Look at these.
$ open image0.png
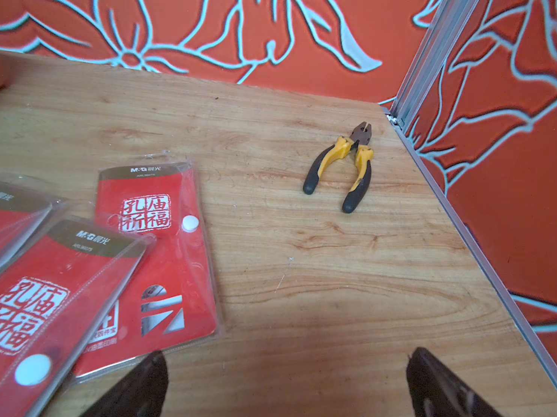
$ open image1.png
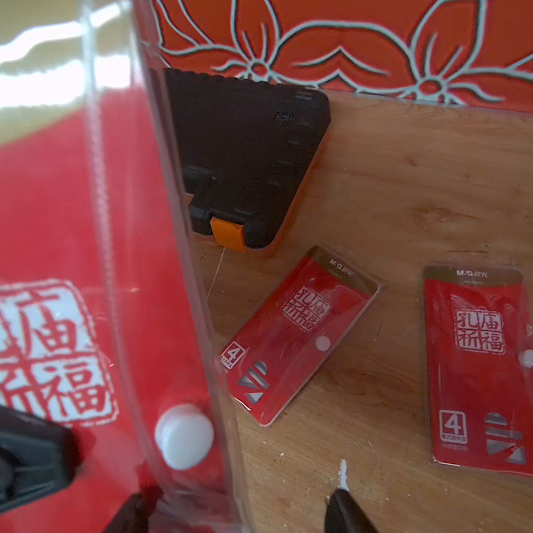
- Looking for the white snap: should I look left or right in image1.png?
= left
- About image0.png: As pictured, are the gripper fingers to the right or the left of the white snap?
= right
